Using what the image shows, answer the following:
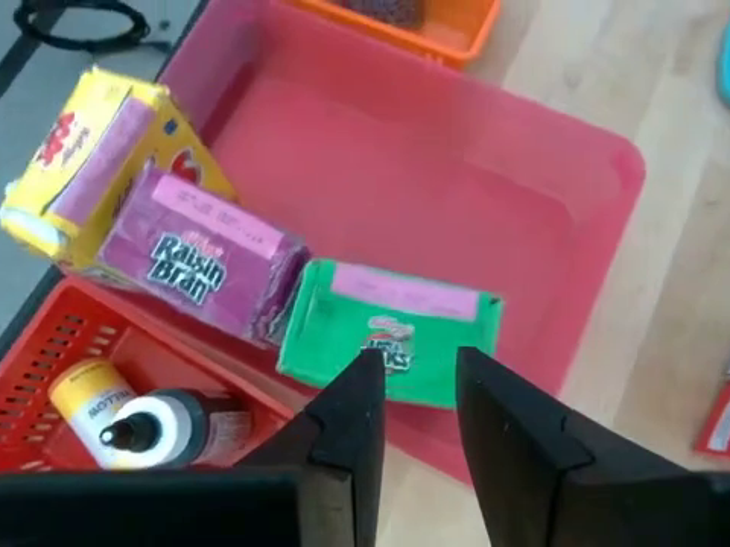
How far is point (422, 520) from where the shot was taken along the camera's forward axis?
26.5 cm

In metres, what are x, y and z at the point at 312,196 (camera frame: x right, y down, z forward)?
(-0.033, -0.049, 0.315)

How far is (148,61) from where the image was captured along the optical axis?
130.3 centimetres

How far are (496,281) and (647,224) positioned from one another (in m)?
0.10

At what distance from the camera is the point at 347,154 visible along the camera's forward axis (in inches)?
12.64

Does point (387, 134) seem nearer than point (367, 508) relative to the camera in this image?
No

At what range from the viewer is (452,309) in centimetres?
17.4

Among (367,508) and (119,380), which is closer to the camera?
(367,508)

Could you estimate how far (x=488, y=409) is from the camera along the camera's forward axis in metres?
0.08

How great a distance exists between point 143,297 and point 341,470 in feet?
0.71

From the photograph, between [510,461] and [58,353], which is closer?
[510,461]

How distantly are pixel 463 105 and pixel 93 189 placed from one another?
0.19 metres

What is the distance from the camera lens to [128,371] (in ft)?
0.96

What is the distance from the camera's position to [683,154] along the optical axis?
31.0 centimetres

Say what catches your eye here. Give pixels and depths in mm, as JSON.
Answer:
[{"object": "green box", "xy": [390, 325], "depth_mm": 174}, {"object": "red basket", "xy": [49, 411], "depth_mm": 273}, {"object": "yellow box", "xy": [95, 158], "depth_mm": 184}, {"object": "purple box", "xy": [192, 265], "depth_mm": 181}]

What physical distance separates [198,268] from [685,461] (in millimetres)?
273

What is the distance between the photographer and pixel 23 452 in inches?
10.50

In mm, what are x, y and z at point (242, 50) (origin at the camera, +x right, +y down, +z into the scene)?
(-77, -140, 311)
